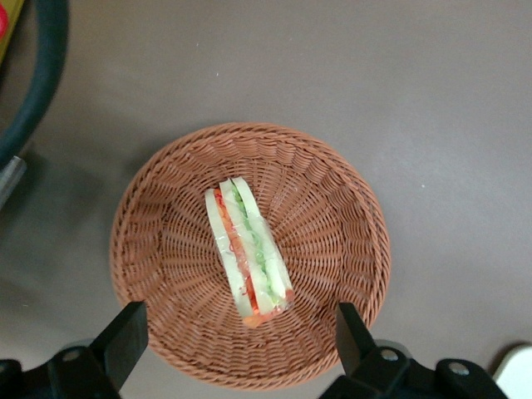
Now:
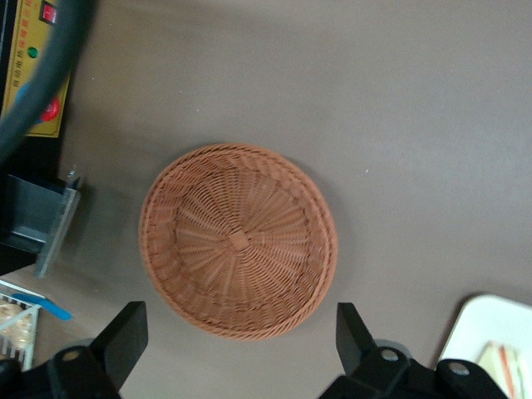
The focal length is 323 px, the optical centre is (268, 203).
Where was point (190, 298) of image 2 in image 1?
[171, 327]
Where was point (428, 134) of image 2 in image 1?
[501, 151]
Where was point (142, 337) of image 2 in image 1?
on the gripper
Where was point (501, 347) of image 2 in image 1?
out of view
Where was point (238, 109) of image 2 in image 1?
[273, 82]
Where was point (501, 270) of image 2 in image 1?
out of view
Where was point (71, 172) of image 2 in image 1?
hidden
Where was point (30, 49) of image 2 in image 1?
out of view
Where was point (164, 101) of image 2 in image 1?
[170, 55]
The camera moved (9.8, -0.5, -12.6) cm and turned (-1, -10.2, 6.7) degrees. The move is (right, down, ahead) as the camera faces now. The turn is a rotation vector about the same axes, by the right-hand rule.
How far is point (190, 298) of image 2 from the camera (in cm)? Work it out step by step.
Match in image 1: (171, 327)
Lens distortion: small
With the camera's turn undone = (171, 327) rotated by (1, 10.2, -6.7) degrees = (245, 323)
Shift in x = 245 - 190 = 55 px
Pixels from centre = 245 - 268 = -23 px
Depth = (focal length * move right - pixels from centre * move ahead) / shift = (323 * 9.8 - (-23) * (-12.6)) / 55 = (3165.4 - 289.8) / 55 = 2875.6 / 55 = 52.3 cm
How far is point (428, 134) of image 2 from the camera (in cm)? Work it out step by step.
Match in image 1: (501, 151)
Lens distortion: small
With the camera's turn undone = (501, 151) rotated by (1, 10.2, -6.7) degrees = (594, 101)
Shift in x = 594 - 428 = 166 px
Pixels from centre = 594 - 268 = 326 px
Depth = (focal length * move right - pixels from centre * move ahead) / shift = (323 * 9.8 - 326 * (-12.6)) / 166 = (3165.4 - (-4107.6)) / 166 = 7273 / 166 = 43.8 cm
